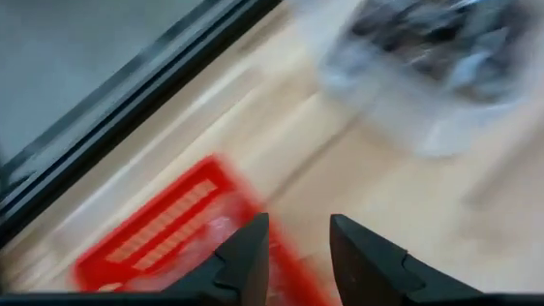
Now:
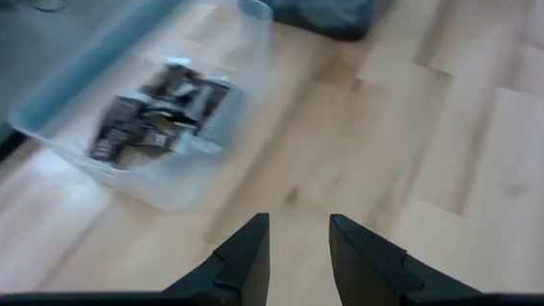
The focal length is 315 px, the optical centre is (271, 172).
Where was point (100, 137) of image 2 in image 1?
[343, 43]
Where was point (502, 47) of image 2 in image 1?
out of view
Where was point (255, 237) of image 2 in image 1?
on the gripper
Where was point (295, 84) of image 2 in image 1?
out of view
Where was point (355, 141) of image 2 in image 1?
out of view
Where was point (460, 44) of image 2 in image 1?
out of view
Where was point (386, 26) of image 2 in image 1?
out of view
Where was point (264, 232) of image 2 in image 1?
on the gripper
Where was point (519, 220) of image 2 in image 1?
out of view
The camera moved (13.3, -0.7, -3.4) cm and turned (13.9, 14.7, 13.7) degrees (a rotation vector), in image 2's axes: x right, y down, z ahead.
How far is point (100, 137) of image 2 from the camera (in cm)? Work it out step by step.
In image 1: (343, 43)
Lens distortion: small
Corrected for the turn = (343, 43) rotated by (-13.9, -14.7, -13.7) degrees = (238, 124)
Disparity in x = 238 − 100 = 138 px
Pixels from centre = 238 − 271 = -33 px
Depth = (focal length × move right − pixels from centre × move ahead) ÷ disparity = (315 × 13.3 − (-33) × (-3.4)) ÷ 138 = (4189.5 − 112.2) ÷ 138 = 4077.3 ÷ 138 = 29.5 cm
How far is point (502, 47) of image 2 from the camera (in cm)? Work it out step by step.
In image 1: out of view, so can't triangulate
Depth ≈ 33.2 cm
